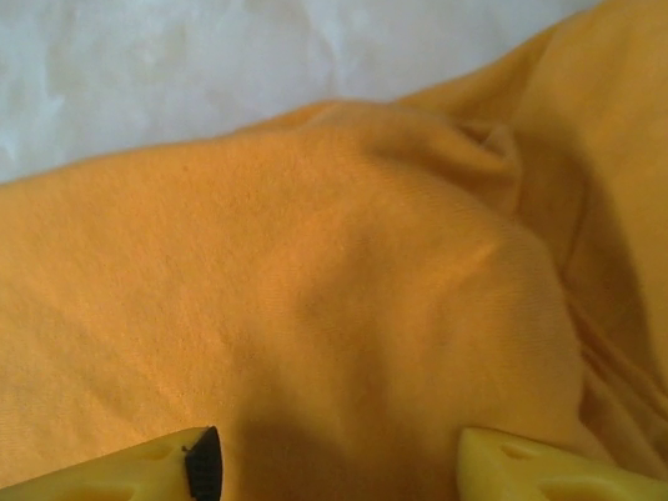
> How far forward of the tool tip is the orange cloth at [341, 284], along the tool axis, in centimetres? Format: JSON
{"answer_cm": 1.0}
